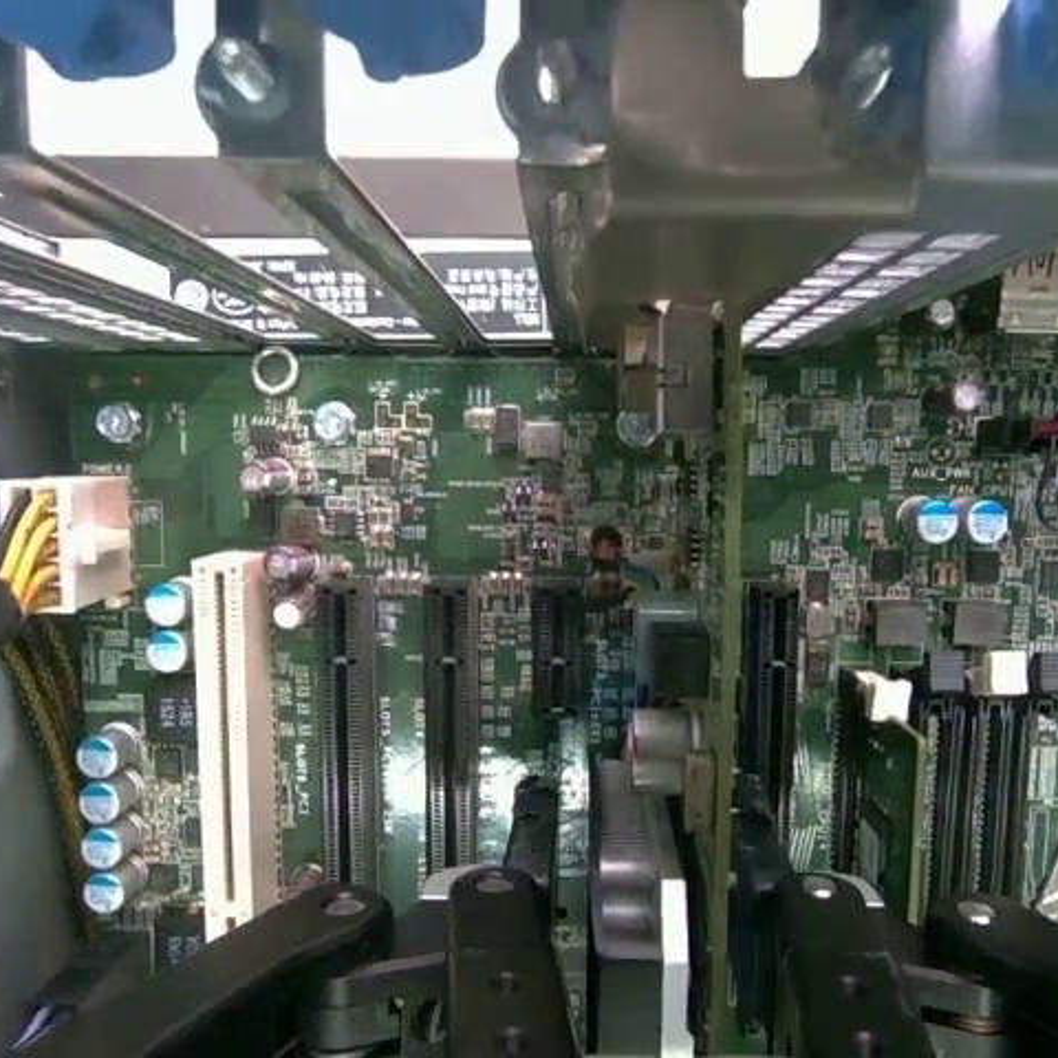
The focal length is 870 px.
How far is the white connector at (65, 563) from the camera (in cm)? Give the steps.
Physical size ~ 2.3 cm
Endpoints: (65, 477), (65, 611)
Size in the image = 611 - 477 = 134 px
Depth = focal length * physical size / size in the image = 870 * 2.3 / 134 = 14.9 cm
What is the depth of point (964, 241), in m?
0.075
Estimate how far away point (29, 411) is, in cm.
16.4
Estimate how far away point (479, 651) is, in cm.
17.0
